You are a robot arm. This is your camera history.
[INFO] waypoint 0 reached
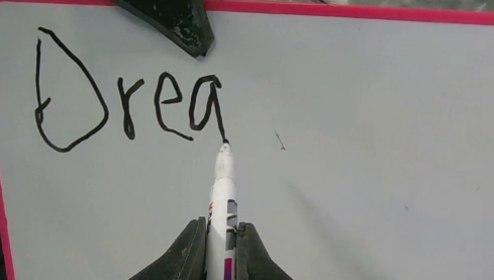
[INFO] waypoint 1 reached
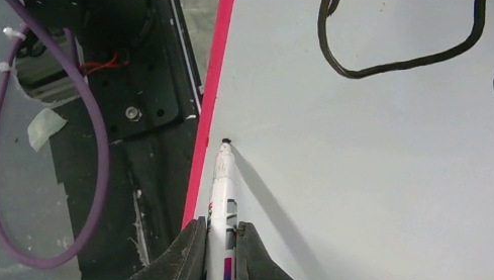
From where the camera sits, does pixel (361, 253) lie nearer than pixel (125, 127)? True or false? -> True
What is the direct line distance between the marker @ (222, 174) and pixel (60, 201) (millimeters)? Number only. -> 229
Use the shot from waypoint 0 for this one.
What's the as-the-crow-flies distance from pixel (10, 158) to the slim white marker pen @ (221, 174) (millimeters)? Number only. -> 162
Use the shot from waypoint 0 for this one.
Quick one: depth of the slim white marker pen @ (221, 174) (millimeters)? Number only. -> 166
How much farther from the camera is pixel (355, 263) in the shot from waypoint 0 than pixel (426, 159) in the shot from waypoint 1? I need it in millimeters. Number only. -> 84
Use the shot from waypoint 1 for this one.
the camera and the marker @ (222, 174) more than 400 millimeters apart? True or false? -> False
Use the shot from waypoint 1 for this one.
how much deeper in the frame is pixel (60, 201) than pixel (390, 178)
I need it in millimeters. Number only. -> 180
